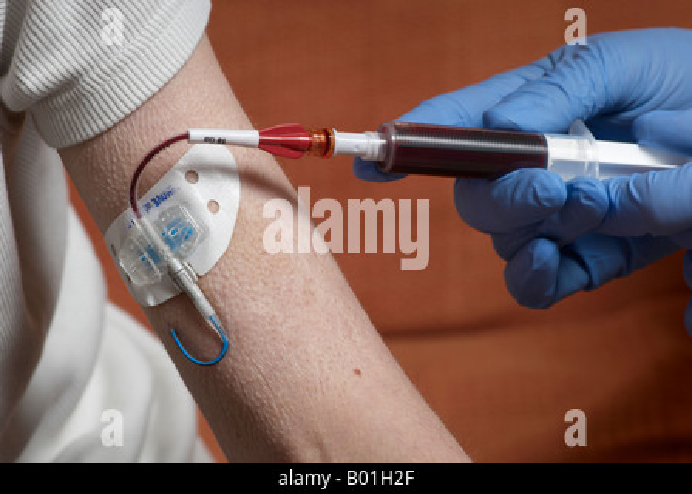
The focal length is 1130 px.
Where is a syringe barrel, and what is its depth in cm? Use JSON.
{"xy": [459, 150], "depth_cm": 37.2}
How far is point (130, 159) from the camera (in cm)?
35.6
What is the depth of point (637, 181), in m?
0.397
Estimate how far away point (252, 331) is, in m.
0.351
